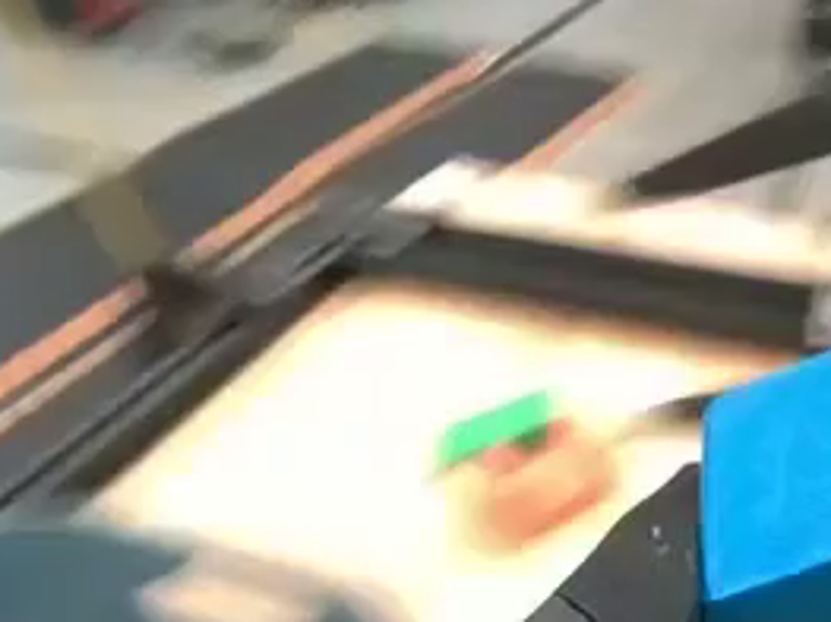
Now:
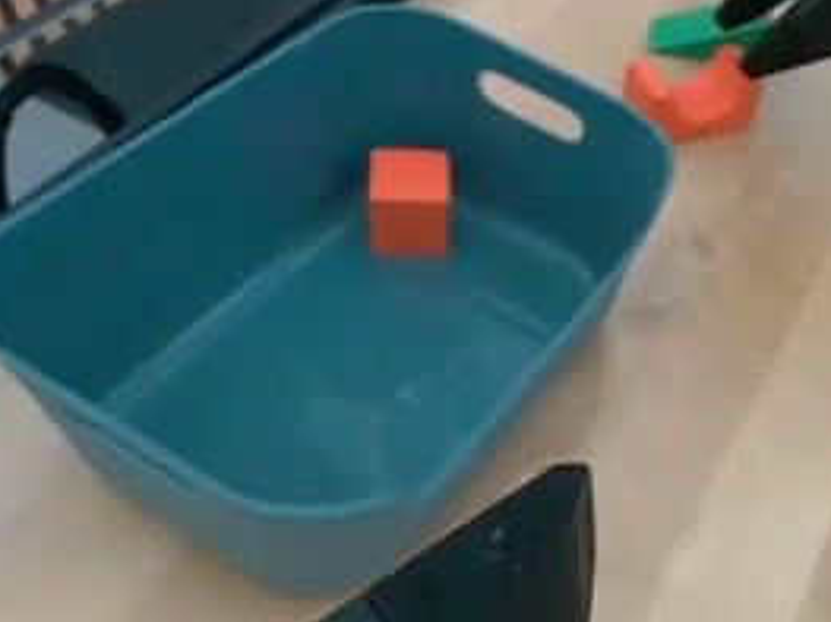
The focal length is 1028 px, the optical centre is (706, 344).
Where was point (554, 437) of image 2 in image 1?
out of view
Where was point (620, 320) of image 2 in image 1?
out of view
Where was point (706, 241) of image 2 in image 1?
out of view
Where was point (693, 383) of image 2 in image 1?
out of view
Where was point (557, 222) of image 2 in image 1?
out of view
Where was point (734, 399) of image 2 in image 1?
out of view
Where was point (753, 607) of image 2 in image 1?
out of view
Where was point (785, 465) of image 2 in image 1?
out of view
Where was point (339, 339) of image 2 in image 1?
out of view
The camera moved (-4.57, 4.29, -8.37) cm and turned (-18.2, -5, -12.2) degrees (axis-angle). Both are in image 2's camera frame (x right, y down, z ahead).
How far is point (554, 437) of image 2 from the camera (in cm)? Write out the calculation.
Match in image 1: out of view, so can't triangulate
Depth by eye: about 37.4 cm
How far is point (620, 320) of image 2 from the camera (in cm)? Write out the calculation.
Match in image 1: out of view, so can't triangulate
Depth by eye: about 41.6 cm
